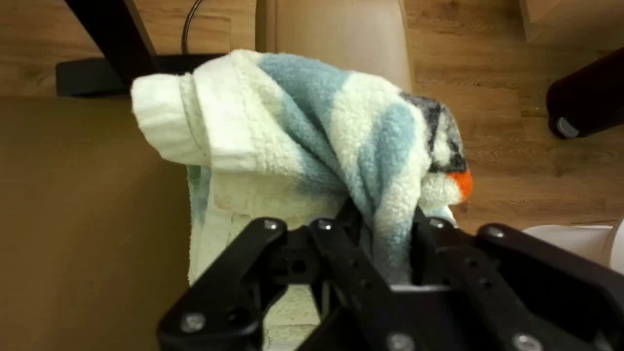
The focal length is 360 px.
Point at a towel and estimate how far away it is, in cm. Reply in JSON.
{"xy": [302, 127], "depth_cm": 15.1}
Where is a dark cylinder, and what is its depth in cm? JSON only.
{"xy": [587, 98], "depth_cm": 102.4}
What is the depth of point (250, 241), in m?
0.117
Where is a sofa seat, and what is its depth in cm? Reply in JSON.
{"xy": [73, 220], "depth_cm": 37.5}
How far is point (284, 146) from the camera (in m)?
0.149
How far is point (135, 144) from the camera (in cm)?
40.5
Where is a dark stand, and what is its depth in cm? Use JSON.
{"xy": [112, 44], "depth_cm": 63.2}
